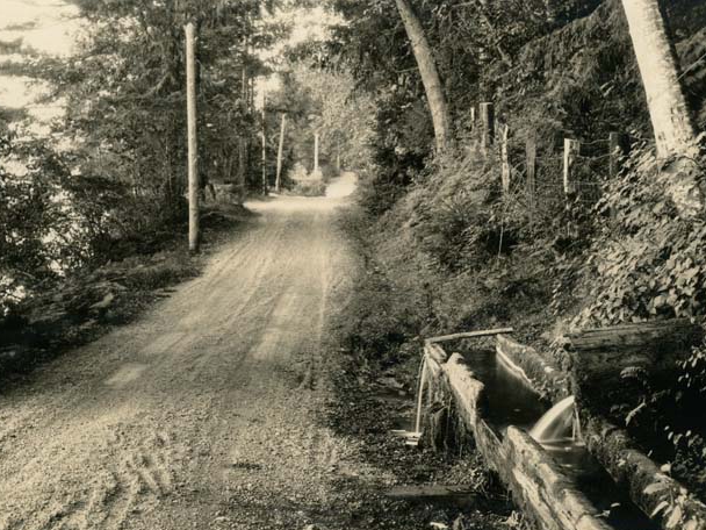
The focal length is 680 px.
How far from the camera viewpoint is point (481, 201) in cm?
1425

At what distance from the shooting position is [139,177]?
74.0ft

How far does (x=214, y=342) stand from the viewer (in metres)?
11.2

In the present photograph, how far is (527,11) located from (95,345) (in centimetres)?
1129

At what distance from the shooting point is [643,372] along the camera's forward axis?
581cm

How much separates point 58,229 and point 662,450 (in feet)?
45.2

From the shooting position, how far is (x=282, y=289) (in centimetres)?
1525

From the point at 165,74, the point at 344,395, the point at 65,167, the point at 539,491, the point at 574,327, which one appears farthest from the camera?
the point at 165,74

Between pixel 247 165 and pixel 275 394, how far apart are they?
105 ft

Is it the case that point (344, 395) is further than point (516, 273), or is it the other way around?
point (516, 273)

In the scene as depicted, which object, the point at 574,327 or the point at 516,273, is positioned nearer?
the point at 574,327

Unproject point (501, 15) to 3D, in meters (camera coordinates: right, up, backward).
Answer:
(3.58, 6.02, -16.66)

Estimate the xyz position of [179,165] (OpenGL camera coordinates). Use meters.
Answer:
(-6.21, 3.55, -24.29)

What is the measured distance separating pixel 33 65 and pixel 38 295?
942 centimetres

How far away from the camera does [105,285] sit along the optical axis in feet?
47.4

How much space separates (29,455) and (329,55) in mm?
19137

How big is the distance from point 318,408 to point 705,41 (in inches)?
282

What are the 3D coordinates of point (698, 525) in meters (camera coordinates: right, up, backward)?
(2.01, -1.52, -3.99)

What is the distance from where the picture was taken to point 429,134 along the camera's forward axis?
23.5 meters

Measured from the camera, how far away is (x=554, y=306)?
31.1 ft

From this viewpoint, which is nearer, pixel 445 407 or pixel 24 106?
pixel 445 407

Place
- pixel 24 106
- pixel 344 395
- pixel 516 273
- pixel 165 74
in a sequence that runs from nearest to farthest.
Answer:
pixel 344 395, pixel 516 273, pixel 24 106, pixel 165 74

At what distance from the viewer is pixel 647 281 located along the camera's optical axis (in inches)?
242
